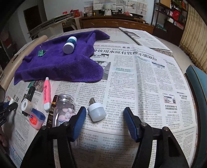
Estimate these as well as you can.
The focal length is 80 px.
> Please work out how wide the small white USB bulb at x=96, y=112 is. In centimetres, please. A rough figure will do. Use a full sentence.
A grasp on the small white USB bulb at x=96, y=112 requires a jaw opening of about 2 centimeters.
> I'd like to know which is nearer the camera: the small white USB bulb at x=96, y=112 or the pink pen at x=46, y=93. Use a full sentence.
Measured from the camera, the closer of the small white USB bulb at x=96, y=112 and the pink pen at x=46, y=93 is the small white USB bulb.
